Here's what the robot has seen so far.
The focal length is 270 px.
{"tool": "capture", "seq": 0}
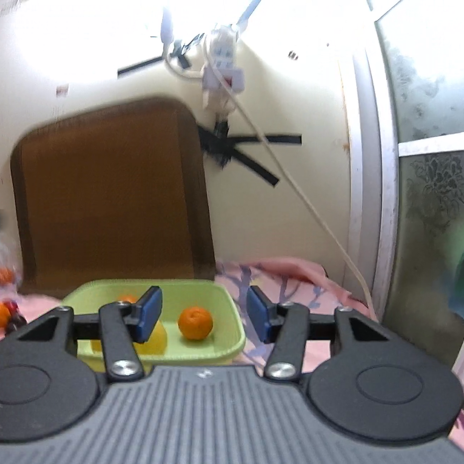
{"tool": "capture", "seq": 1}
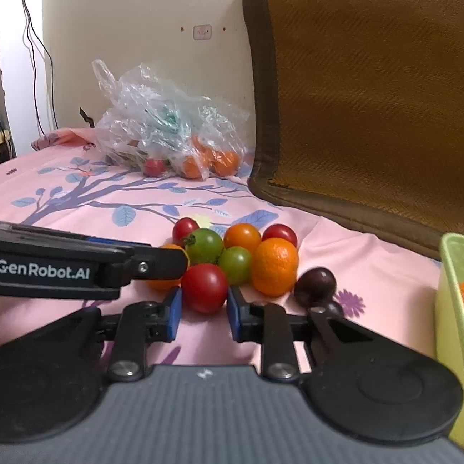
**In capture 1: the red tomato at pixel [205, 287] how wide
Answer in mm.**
about 24 millimeters

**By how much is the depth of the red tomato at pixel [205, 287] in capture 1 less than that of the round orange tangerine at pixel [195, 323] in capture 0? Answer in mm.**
144 millimeters

